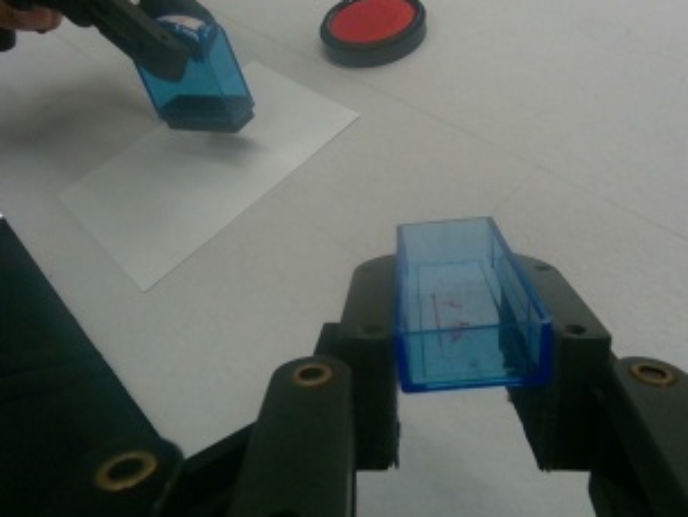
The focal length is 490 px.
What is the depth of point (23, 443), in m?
0.19
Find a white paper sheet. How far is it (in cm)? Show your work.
Location: (199, 179)
Edges: (103, 242), (297, 84)
Size in pixels = sqrt((297 - 103)**2 + (242 - 84)**2) = 250 px
Actual size ~ 14.4 cm
Distance from the camera = focal length * actual size / size in pixels = 490 * 14.4 / 250 = 28.2 cm
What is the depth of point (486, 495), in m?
0.16
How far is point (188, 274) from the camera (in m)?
0.23
